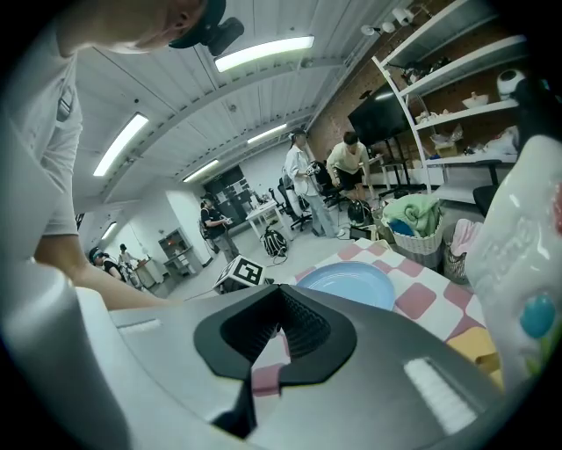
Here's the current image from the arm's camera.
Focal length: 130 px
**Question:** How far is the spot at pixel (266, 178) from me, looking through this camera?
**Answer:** 4.48 m.

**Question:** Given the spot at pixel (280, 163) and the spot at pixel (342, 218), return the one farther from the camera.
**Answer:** The spot at pixel (280, 163).

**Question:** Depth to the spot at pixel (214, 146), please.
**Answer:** 3.14 m.

